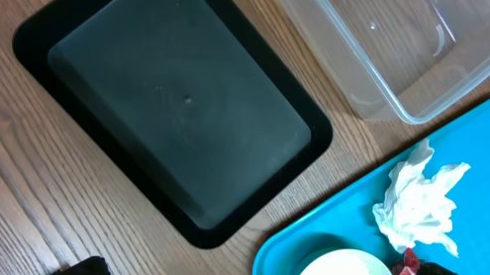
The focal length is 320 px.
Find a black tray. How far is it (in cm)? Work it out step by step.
Location: (161, 71)
Endpoints: (105, 150), (247, 19)
Apparent size = √((247 − 105)² + (150 − 19)²) = 193 px
True size ≈ 20.5 cm
Depth = focal length × true size ÷ apparent size = 320 × 20.5 ÷ 193 = 34.0 cm
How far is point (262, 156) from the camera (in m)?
0.359
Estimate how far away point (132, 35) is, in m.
0.334
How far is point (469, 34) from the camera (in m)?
0.368
